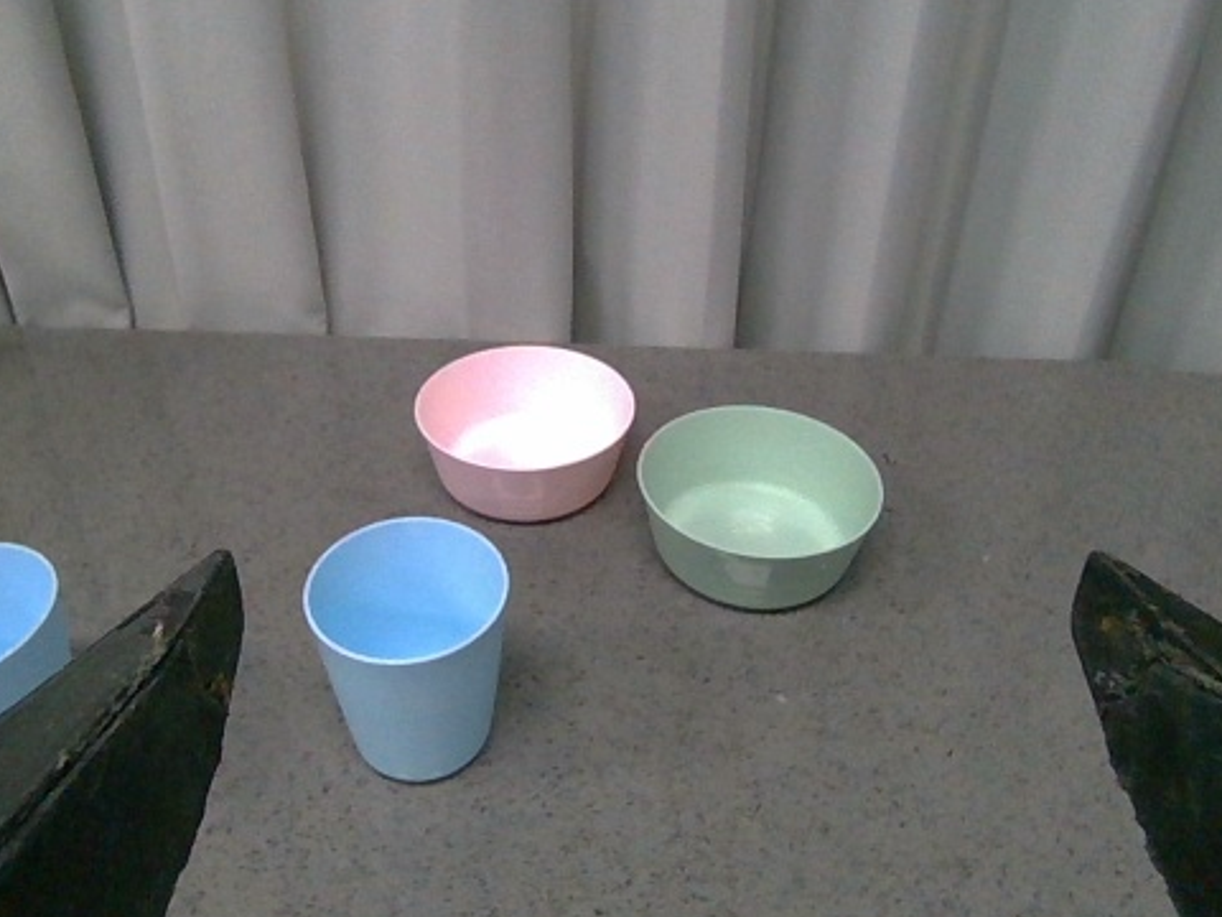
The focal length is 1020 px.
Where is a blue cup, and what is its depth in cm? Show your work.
Location: (408, 592)
Endpoints: (406, 518), (406, 780)
Size in the image = 780 - 518 = 262 px
Real size ≈ 10.1 cm
Distance from the camera = focal length * real size / size in the image = 1020 * 10.1 / 262 = 39.3 cm
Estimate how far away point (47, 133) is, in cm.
63.2
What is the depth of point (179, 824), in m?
0.086
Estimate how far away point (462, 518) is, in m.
0.545
